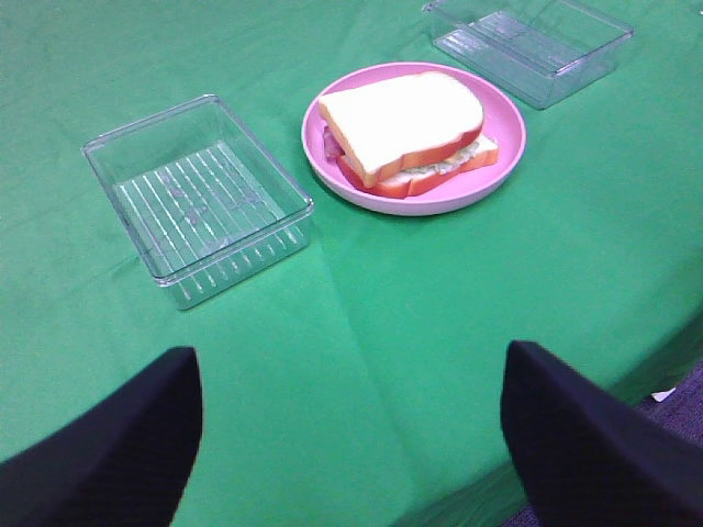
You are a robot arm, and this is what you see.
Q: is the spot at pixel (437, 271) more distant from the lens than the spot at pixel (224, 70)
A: No
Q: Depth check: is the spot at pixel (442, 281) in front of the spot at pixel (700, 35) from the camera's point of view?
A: Yes
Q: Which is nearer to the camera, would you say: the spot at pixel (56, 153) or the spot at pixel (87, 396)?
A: The spot at pixel (87, 396)
